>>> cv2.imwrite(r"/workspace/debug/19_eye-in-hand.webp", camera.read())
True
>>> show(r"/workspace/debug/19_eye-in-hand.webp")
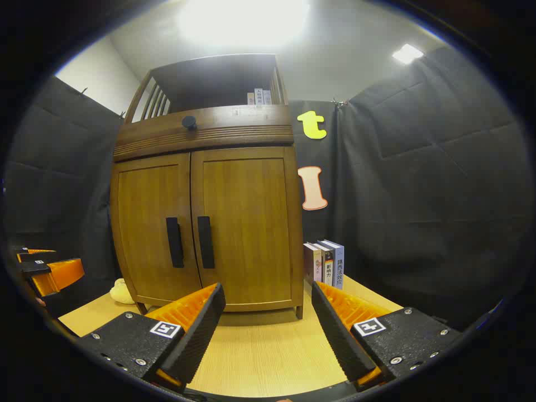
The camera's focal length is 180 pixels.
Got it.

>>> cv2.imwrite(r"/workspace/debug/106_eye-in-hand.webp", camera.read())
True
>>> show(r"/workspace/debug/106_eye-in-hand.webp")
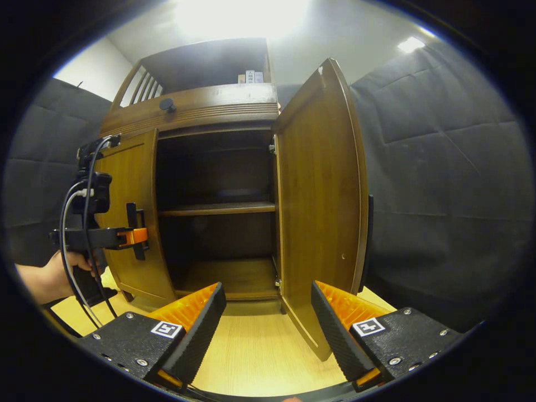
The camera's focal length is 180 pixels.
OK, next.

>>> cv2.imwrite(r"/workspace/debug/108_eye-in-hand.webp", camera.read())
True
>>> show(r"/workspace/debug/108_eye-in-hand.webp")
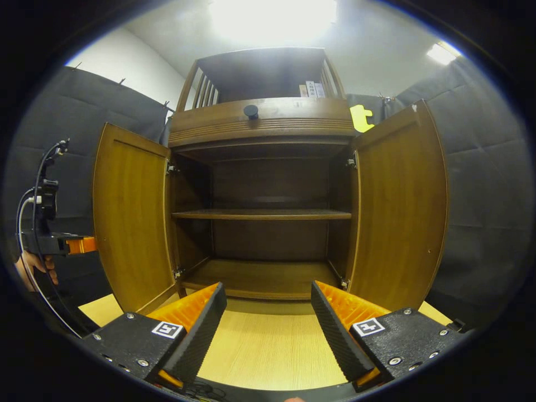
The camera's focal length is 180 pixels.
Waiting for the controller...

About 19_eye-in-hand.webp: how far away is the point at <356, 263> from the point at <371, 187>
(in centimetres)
50.0 cm
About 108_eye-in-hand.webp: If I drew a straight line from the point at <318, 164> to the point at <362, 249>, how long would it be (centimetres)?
49.1 cm
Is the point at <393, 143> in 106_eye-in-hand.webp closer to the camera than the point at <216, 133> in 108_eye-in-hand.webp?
No
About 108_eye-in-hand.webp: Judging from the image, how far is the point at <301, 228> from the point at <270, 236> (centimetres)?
15.4 cm
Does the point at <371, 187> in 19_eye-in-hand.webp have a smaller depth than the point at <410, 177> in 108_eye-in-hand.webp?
No
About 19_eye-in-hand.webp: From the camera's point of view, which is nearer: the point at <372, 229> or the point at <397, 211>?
The point at <397, 211>
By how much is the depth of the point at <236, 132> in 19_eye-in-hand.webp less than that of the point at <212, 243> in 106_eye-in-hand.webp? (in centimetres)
34.0 cm
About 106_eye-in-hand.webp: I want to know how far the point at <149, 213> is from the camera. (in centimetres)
33.0 cm
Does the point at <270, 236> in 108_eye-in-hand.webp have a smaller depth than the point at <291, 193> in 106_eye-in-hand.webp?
No
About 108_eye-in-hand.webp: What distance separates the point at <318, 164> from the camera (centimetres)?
76.1 cm
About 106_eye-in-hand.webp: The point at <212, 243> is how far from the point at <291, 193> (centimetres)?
59.6 cm
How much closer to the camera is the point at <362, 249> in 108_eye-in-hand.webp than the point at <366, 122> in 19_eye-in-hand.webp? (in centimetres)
52.1 cm
